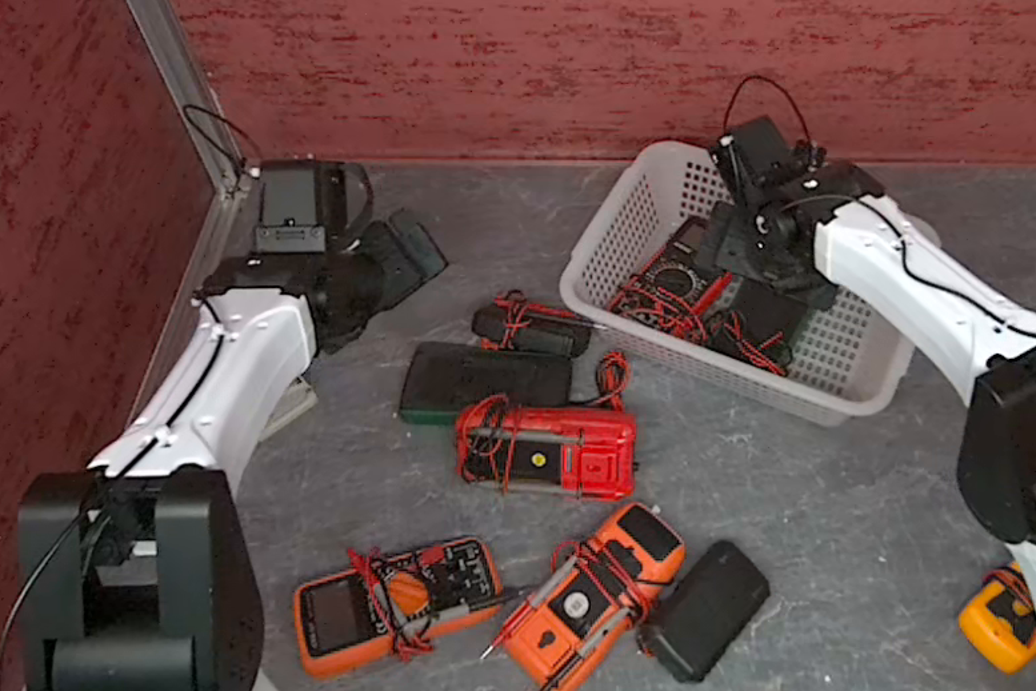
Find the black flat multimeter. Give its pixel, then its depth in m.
(712, 602), 0.856 m
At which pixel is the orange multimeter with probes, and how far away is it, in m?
(592, 591), 0.845 m
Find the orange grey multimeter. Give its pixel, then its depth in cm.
(366, 614), 82.9 cm
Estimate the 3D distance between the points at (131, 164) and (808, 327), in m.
0.762
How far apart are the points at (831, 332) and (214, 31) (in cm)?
78.4
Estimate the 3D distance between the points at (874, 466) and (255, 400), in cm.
62.9
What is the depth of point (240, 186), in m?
1.239
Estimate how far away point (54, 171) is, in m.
0.919
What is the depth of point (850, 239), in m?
0.698
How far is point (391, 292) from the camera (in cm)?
82.7
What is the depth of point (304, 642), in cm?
81.2
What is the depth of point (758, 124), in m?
0.811
